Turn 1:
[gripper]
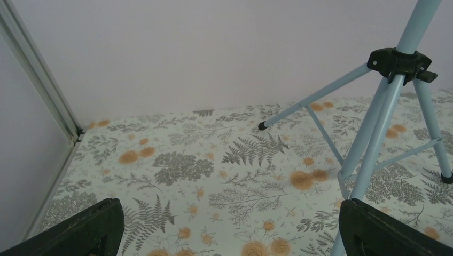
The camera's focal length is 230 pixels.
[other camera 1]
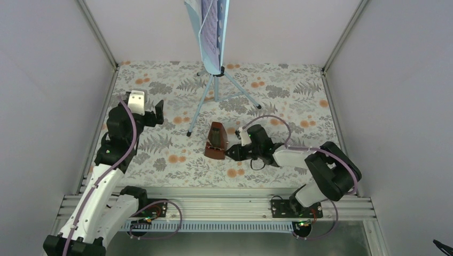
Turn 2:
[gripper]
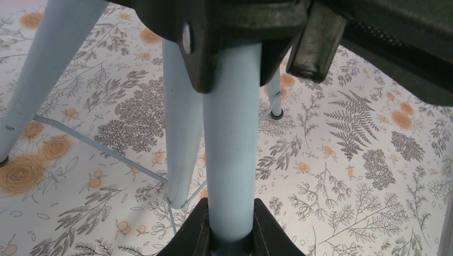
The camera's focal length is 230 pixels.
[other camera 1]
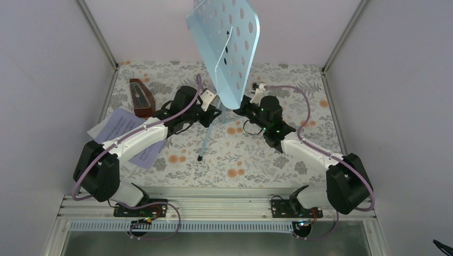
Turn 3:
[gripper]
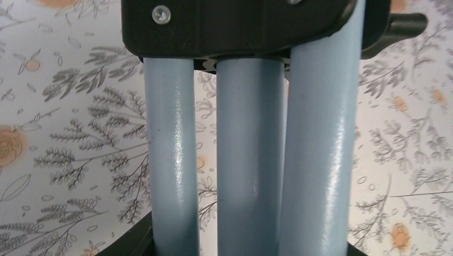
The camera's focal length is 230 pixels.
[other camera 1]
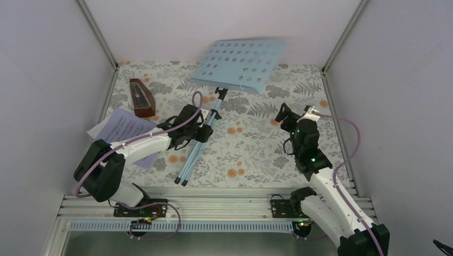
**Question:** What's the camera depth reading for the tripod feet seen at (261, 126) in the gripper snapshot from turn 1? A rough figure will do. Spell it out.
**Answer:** twenty-two inches

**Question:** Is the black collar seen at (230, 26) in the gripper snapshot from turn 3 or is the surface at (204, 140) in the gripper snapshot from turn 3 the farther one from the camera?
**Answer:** the surface at (204, 140) in the gripper snapshot from turn 3

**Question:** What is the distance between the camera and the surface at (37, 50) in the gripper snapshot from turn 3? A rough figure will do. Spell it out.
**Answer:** seven inches

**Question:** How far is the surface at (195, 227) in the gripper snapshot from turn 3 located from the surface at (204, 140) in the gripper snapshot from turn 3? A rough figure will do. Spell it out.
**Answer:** five inches

